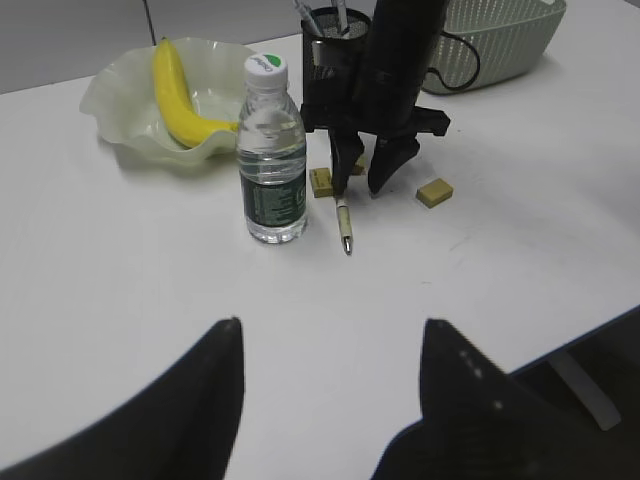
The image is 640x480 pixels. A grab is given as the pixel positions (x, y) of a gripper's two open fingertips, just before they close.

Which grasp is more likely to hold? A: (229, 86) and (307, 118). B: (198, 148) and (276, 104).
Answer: A

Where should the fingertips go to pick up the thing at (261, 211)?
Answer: [[230, 107], [304, 105]]

